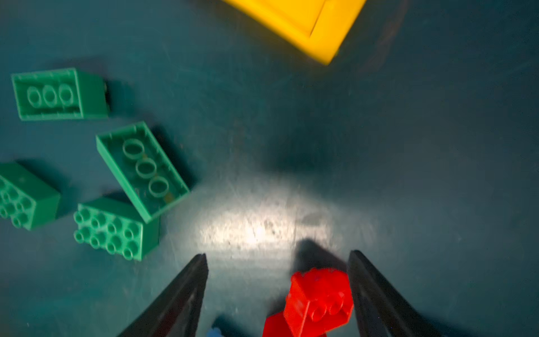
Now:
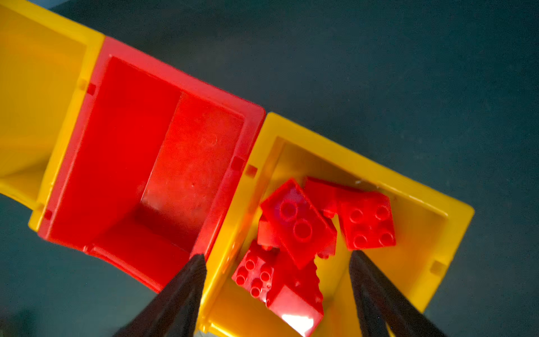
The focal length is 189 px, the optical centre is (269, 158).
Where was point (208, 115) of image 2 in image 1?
out of view
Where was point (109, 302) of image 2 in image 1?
[51, 23]
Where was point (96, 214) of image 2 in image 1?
out of view
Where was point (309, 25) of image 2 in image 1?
out of view
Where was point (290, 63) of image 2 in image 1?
out of view
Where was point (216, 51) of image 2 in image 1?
out of view
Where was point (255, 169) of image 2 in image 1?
out of view
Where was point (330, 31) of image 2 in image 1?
out of view
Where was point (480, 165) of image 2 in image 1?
out of view
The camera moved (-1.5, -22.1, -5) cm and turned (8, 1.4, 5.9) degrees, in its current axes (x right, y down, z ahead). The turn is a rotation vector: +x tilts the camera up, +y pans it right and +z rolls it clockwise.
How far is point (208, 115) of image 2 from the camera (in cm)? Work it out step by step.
Same point in image 1: out of view, so can't triangulate
Depth by eye ≈ 19.3 cm
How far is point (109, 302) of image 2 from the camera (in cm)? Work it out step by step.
Same point in image 1: (51, 23)
Lens distortion: small, but non-square pixels can throw off triangulation
Depth by eye ≈ 21.8 cm
